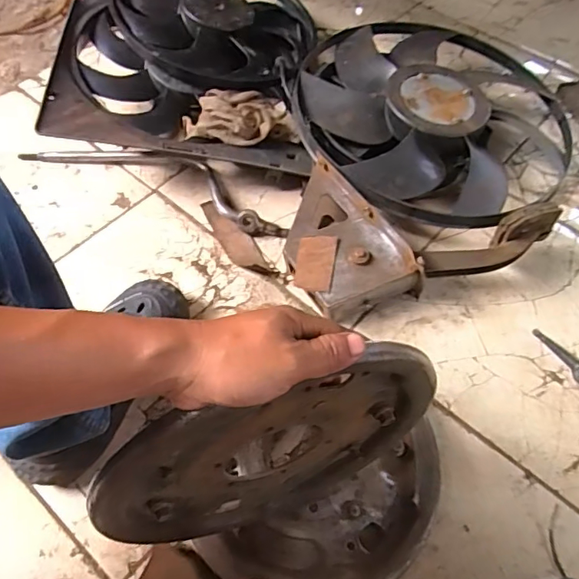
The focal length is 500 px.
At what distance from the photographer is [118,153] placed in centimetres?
82.8

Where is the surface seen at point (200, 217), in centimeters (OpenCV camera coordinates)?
(-14.1, -11.3, 78.3)

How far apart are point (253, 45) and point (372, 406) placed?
0.704 metres

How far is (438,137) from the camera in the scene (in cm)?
75.9

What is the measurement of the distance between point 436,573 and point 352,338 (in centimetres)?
37.4

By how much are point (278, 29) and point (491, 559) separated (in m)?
0.894

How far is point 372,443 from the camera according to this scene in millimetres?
501

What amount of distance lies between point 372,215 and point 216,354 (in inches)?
18.06

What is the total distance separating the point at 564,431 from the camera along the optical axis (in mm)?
621

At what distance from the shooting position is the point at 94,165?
836 millimetres

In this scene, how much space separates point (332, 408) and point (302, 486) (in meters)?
0.173

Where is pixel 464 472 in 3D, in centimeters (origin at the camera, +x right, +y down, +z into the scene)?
(20.8, 21.7, 59.9)

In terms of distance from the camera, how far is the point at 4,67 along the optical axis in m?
0.940

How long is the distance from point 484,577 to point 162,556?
0.349m

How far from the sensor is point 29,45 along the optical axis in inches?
38.49

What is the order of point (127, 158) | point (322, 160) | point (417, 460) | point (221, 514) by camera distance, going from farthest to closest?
point (127, 158)
point (322, 160)
point (417, 460)
point (221, 514)

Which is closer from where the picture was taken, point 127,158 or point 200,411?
point 200,411

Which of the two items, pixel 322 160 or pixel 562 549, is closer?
pixel 562 549

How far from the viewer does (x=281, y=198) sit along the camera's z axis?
0.811 m

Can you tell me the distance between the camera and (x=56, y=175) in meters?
0.826

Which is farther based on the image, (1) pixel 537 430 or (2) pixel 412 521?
(1) pixel 537 430

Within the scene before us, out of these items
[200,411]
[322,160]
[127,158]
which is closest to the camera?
[200,411]

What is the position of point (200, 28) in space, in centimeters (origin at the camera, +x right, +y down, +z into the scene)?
(-15.2, -44.2, 83.9)
